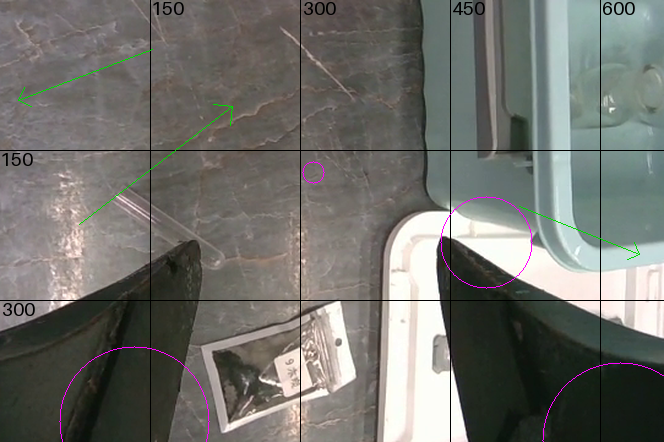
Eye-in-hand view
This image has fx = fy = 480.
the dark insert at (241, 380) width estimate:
1.8in.
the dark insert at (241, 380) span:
2.6in.
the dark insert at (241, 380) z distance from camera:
12.2in.
